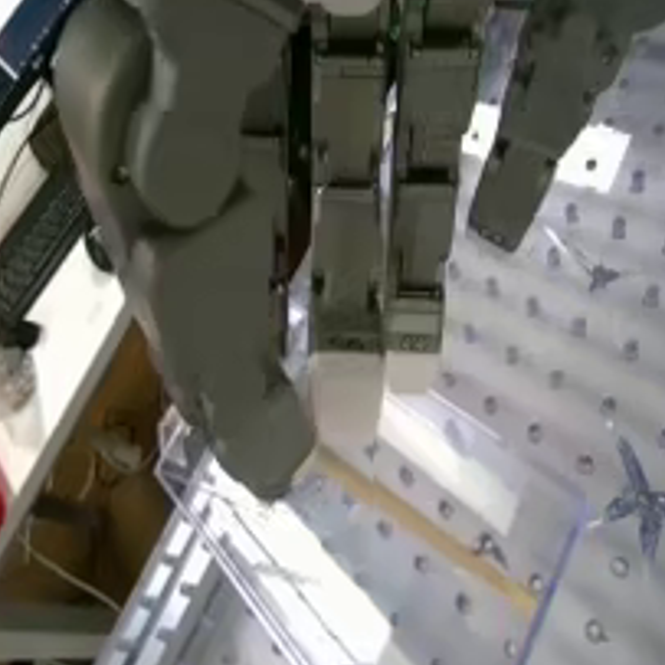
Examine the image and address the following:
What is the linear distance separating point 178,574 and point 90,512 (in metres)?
1.297

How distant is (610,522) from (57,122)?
0.919 meters

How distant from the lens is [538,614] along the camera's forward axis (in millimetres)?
153

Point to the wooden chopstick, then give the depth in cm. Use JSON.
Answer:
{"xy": [430, 529], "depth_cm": 23.8}

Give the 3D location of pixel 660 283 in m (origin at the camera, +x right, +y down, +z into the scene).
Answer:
(0.169, -0.019, 0.232)

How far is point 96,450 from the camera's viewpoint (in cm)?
136.9

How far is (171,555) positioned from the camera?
1.050 feet

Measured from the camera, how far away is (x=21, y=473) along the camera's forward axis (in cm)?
52.1

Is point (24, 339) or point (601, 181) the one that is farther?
point (24, 339)

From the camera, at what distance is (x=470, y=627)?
0.220 m

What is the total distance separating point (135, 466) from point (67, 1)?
39.96 inches

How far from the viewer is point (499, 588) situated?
8.58 inches

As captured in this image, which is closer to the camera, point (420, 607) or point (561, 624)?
point (561, 624)

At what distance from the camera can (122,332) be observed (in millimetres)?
544

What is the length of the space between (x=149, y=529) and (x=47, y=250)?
2.852ft

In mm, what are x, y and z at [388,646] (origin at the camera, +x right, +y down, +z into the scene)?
(29, 123, 234)

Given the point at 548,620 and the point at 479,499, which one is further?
the point at 479,499

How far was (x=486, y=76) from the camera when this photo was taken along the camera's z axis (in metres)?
0.334
